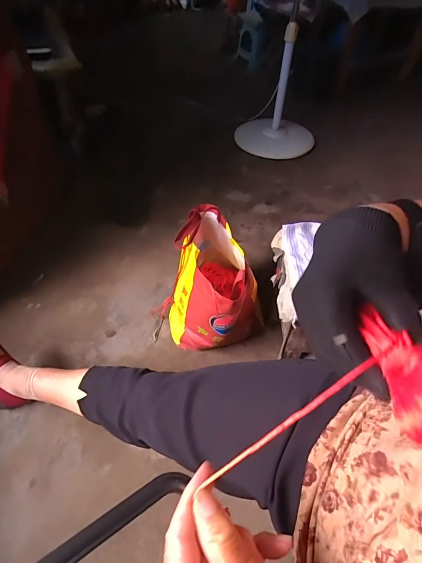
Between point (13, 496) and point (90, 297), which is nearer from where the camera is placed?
point (13, 496)

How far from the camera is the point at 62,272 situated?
1185 mm

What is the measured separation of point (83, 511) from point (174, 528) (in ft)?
1.902

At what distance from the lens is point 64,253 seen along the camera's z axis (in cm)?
120.0

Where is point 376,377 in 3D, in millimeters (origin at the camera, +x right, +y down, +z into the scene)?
(105, 61, 214)

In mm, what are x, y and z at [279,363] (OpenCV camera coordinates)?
(96, 114, 473)

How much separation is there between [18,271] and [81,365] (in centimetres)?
47.7

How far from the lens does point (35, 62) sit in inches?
41.42

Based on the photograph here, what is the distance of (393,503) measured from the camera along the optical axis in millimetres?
220

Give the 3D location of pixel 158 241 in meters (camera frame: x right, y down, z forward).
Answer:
(-0.185, -0.140, 1.184)

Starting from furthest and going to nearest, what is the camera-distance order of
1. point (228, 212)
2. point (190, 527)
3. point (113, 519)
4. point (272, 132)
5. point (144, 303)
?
point (272, 132) > point (228, 212) > point (144, 303) > point (113, 519) > point (190, 527)

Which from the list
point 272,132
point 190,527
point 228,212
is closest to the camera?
point 190,527

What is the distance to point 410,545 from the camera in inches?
7.77

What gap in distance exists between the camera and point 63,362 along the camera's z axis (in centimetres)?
86.9

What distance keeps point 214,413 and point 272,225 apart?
2.722 feet

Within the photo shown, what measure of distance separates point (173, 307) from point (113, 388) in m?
0.304

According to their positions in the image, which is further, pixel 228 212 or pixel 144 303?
pixel 228 212

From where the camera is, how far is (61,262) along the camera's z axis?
1192 millimetres

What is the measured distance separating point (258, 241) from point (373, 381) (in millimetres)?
965

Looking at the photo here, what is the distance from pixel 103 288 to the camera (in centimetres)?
105.1

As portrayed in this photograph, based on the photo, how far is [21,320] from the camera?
3.015 ft

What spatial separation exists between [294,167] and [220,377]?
122.4 centimetres

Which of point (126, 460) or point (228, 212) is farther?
point (228, 212)
